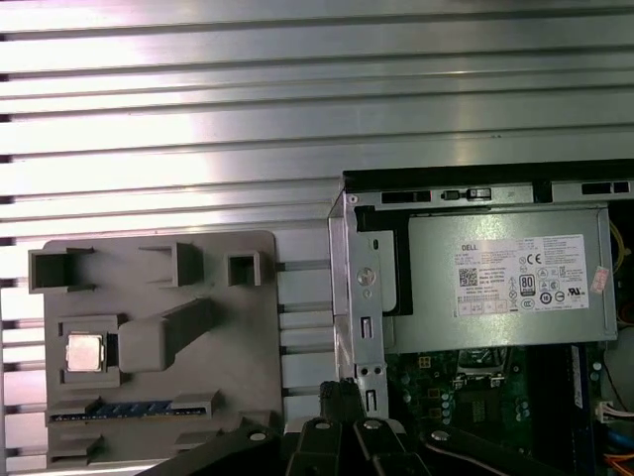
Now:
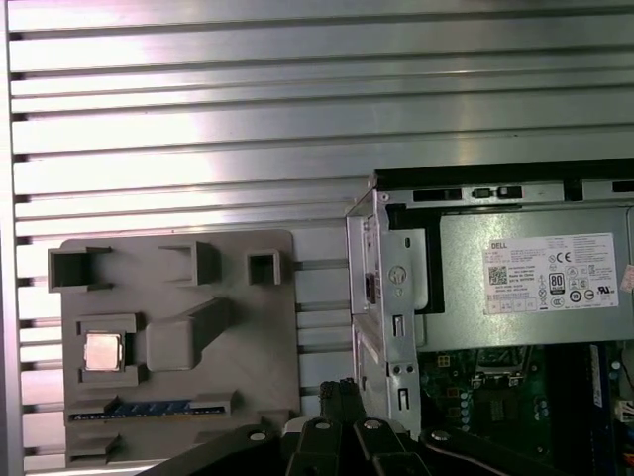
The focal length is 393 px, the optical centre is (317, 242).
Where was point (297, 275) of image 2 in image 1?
[280, 276]
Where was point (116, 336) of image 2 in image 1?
[97, 337]
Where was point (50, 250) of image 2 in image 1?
[30, 251]
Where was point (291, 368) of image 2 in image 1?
[273, 369]
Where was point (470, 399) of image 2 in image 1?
[451, 400]
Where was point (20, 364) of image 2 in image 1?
[2, 365]
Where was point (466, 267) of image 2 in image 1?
[435, 269]
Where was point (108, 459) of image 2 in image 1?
[89, 460]
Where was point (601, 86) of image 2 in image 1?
[584, 87]
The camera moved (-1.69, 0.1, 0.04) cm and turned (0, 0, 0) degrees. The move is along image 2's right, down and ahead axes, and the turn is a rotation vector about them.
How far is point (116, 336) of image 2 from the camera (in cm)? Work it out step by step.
Same point in image 1: (97, 337)
Lens distortion: small
Corrected for the turn = (97, 337) rotated by (0, 0, 0) degrees = (97, 337)
Parallax in x = 97 - 116 = -19 px
Pixels from centre = 97 - 317 = -220 px
Depth = (focal length * move right - pixels from centre * move ahead) / parallax = (393 * (-1.69) - (-220) * 0.04) / (-19) = (-664.17 - (-8.8)) / (-19) = -655.37 / (-19) = 34.5 cm
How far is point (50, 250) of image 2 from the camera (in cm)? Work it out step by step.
Same point in image 1: (30, 251)
Lens distortion: small
Corrected for the turn = (30, 251) rotated by (0, 0, 0) degrees = (30, 251)
Parallax in x = 30 - 50 = -20 px
Pixels from centre = 30 - 317 = -287 px
Depth = (focal length * move right - pixels from centre * move ahead) / parallax = (393 * (-1.69) - (-287) * 0.04) / (-20) = (-664.17 - (-11.48)) / (-20) = -652.69 / (-20) = 32.6 cm
